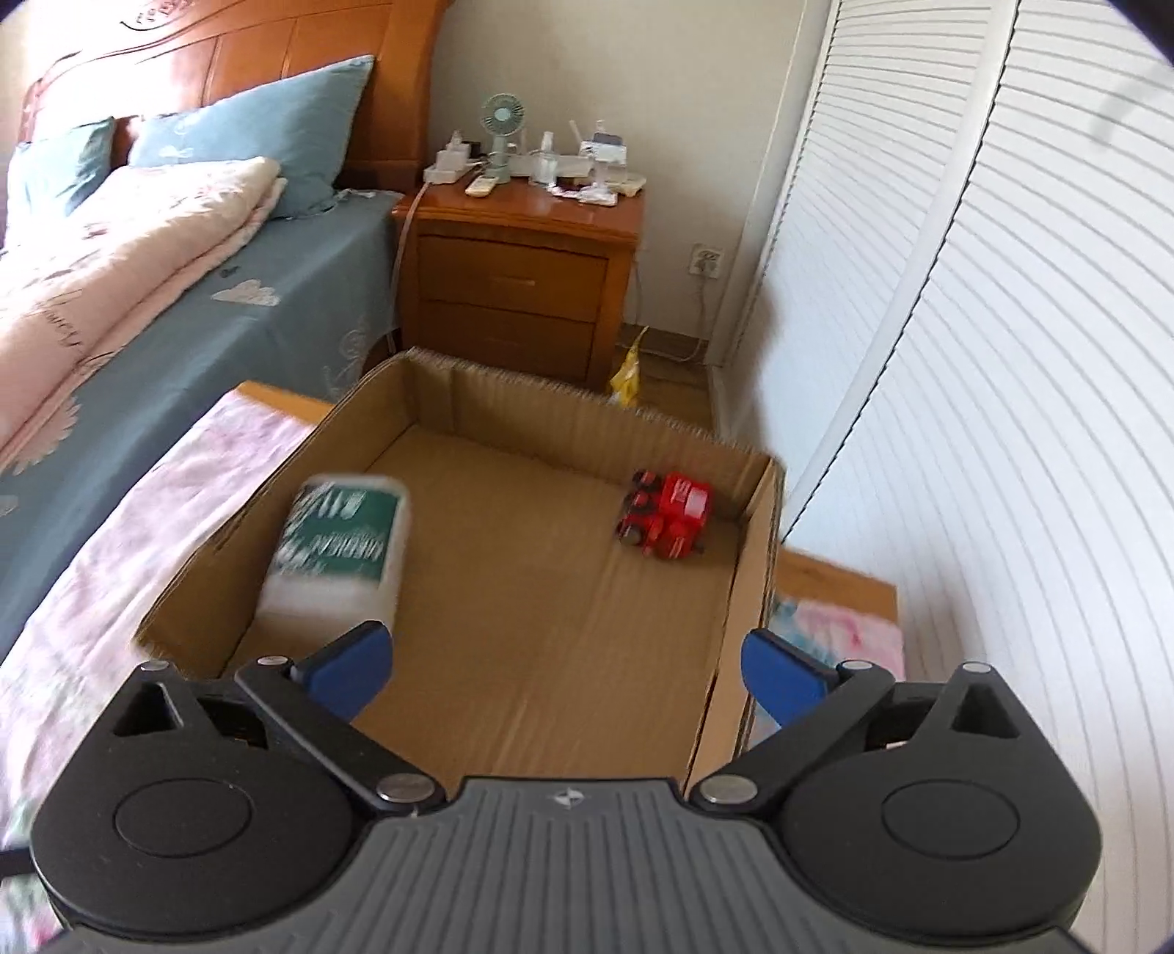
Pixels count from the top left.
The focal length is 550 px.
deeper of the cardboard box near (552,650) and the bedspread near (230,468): bedspread
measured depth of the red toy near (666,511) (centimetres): 30.9
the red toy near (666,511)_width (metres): 0.049
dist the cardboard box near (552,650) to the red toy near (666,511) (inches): 4.0
